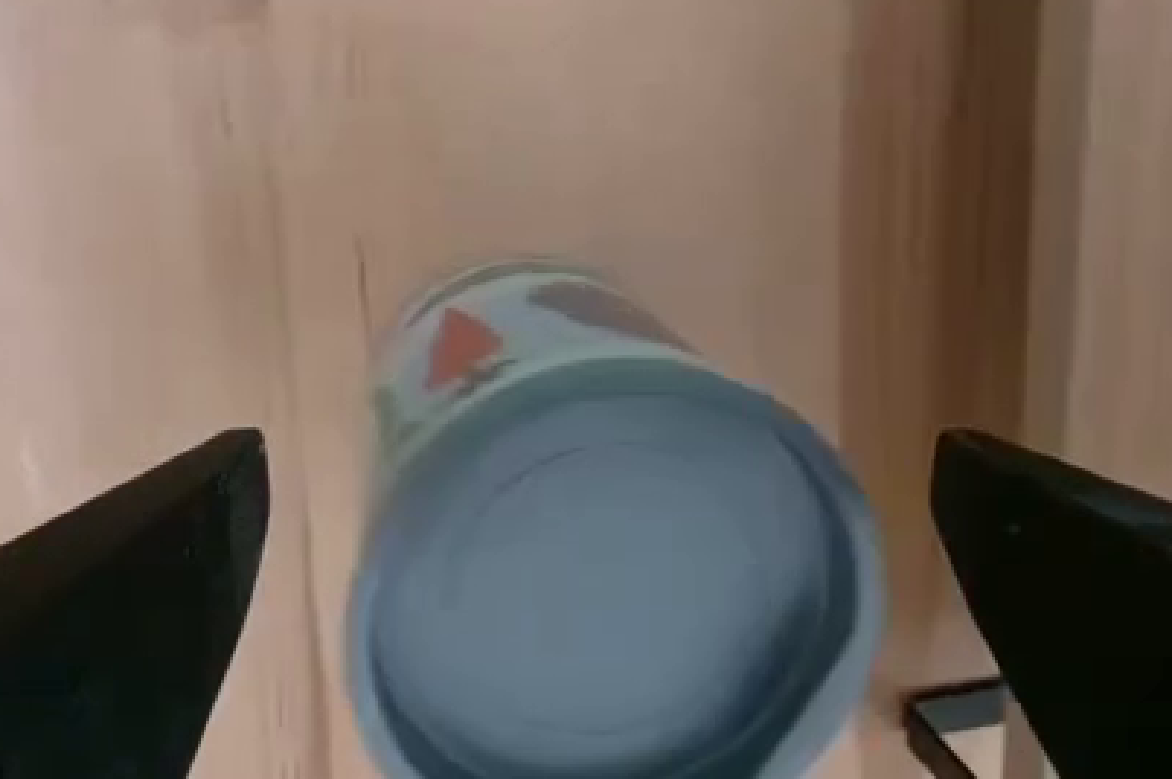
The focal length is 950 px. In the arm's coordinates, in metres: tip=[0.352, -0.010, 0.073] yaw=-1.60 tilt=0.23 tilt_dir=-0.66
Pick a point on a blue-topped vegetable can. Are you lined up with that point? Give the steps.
Blue-topped vegetable can: pixel (606, 574)
Where the gripper would land: (617, 463)
Offset right in the picture: about -0.002 m
Offset up in the picture: about -0.012 m
Picture right, in the arm's axes = (cos(yaw), sin(yaw)) = (cos(-1.60), sin(-1.60)) = (-0.029, -1.000)
Picture up, in the arm's axes = (-sin(yaw), cos(yaw)) = (1.000, -0.029)
Move = offset right * picture right + offset up * picture up = -0.002 * (-0.029, -1.000) + (-0.012) * (1.000, -0.029) = (-0.012, 0.002) m
Goal = tip + move = (0.352, -0.010) + (-0.012, 0.002) = (0.340, -0.008) m
Distance to move = sqrt((-0.012)^2 + 0.002^2) = 0.012 m
Lined up (within 0.02 m)? 0.012 < 0.02, so yes
